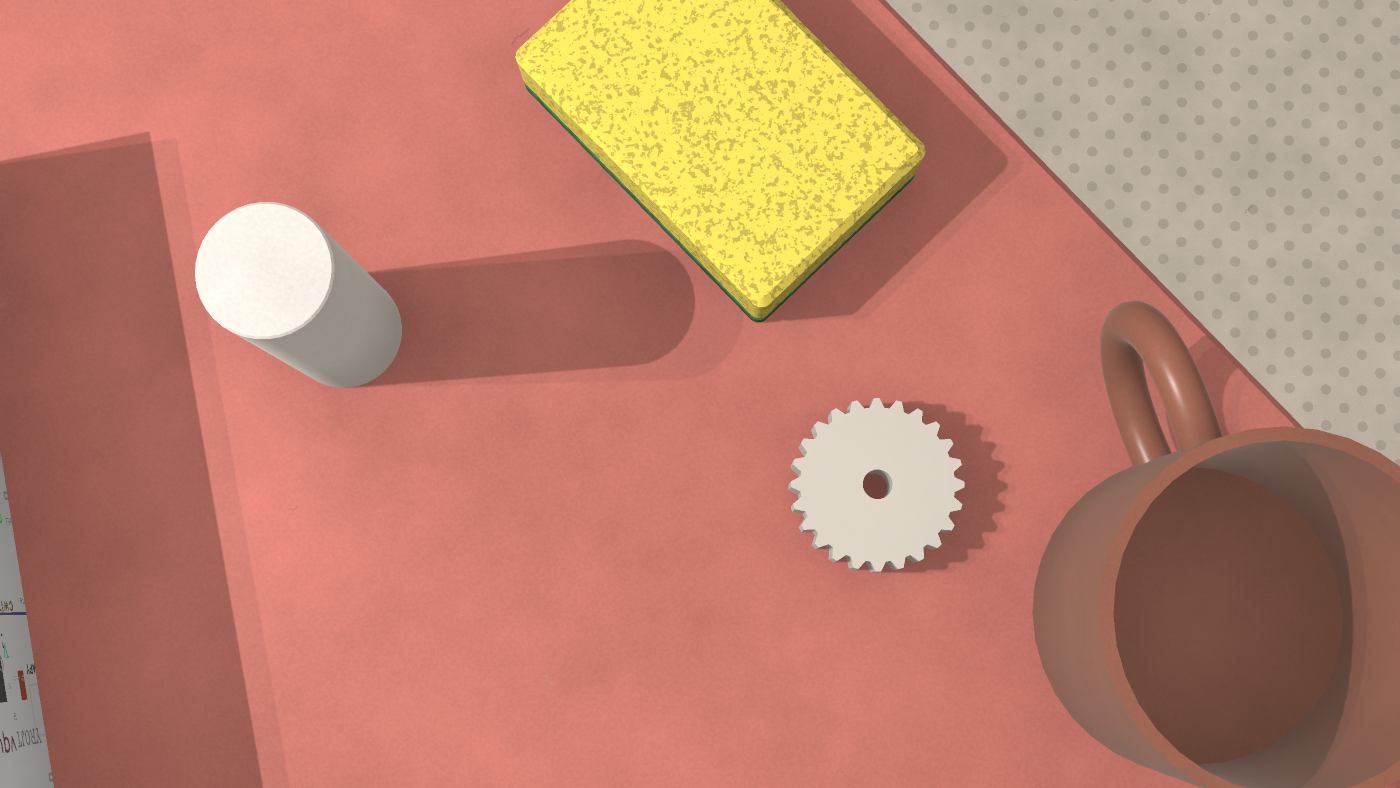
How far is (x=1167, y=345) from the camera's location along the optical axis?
396mm

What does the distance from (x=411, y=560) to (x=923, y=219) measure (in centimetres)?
15.8

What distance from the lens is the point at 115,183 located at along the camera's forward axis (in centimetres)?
46.9

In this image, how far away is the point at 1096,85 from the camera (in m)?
1.139

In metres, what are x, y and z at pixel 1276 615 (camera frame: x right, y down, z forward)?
(0.144, 0.055, 0.451)

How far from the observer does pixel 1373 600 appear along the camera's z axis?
43.0cm

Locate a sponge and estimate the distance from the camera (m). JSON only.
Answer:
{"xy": [725, 132], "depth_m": 0.443}

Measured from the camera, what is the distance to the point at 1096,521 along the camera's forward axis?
16.11 inches

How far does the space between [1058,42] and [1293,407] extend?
0.272m

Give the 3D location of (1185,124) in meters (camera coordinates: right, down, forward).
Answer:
(0.306, -0.170, 1.136)

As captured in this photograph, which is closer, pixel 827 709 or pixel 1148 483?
pixel 1148 483

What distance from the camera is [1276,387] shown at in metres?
1.116

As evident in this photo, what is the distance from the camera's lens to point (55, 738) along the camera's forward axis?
453 mm

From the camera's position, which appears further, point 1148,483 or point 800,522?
point 800,522

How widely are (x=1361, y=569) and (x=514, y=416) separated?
8.34 inches

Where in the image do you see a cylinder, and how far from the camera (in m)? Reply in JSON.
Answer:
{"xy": [297, 295], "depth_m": 0.379}

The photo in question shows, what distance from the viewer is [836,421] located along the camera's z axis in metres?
0.448

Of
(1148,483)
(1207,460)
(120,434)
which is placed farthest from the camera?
(120,434)

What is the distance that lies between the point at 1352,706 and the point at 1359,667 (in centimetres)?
1.3
